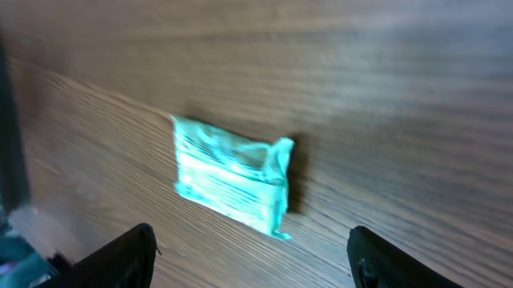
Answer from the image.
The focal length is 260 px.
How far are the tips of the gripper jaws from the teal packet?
Roughly 4 in

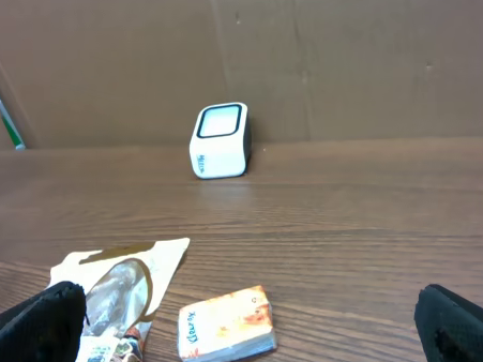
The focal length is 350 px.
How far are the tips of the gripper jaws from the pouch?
Roughly 13 in

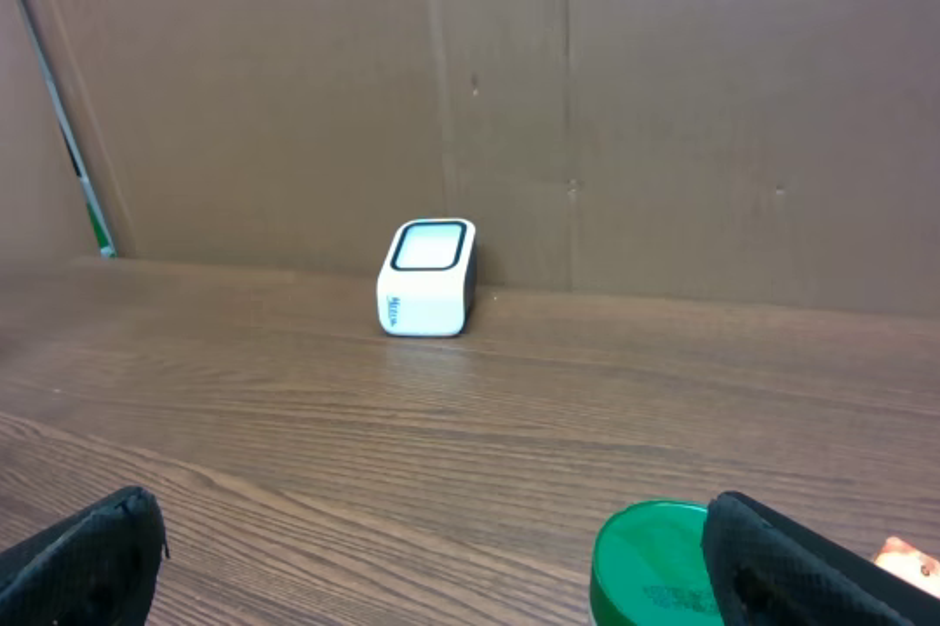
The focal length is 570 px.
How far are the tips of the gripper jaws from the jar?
Roughly 6 in

